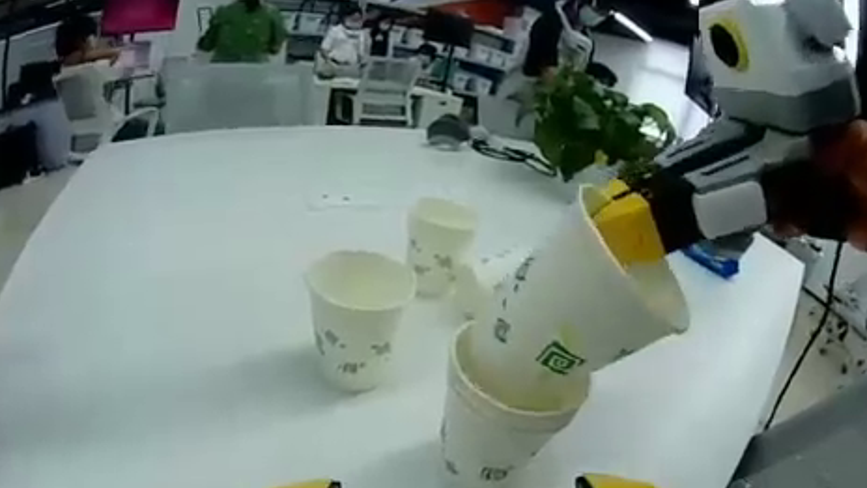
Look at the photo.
If the picture were flipped upside down, would the smaller cup at x=443, y=240 be below the upright cup at x=492, y=421?
1. no 2. yes
2.
Which edge of the photo, left or right, is the green plant nearer to?
1. left 2. right
2.
Would the held cup at x=567, y=315 sit on the right once the photo is rotated through 180 degrees?
1. no 2. yes
1.
Sweeping the smaller cup at x=443, y=240 farther from the green plant: fingers go on which side of the smaller cup at x=443, y=240, right or left, in the camera view?
1. right 2. left
1.
